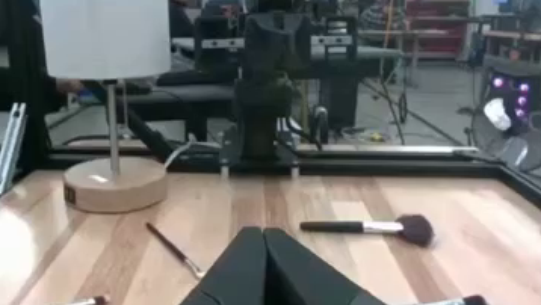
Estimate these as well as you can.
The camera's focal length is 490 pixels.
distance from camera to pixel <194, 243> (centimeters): 53.6
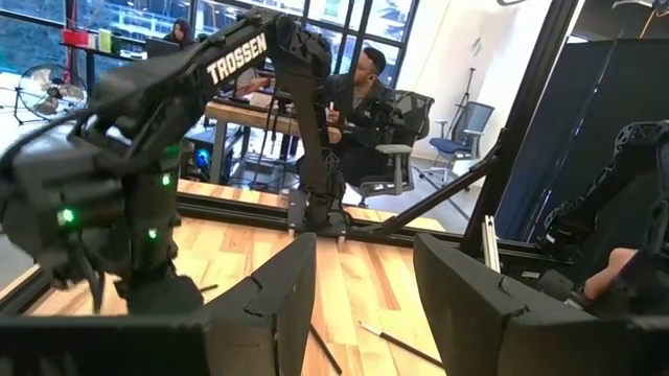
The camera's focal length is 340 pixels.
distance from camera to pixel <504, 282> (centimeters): 7.2
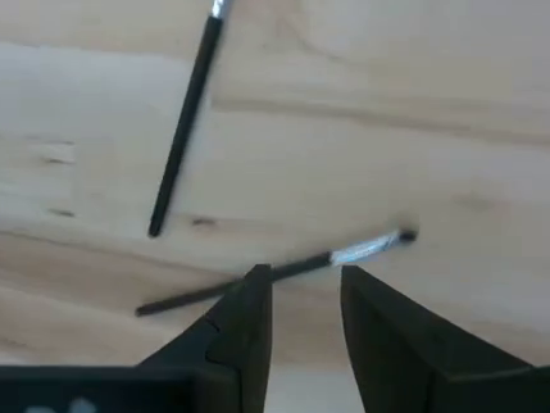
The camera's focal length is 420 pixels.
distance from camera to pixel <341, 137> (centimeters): 17.6
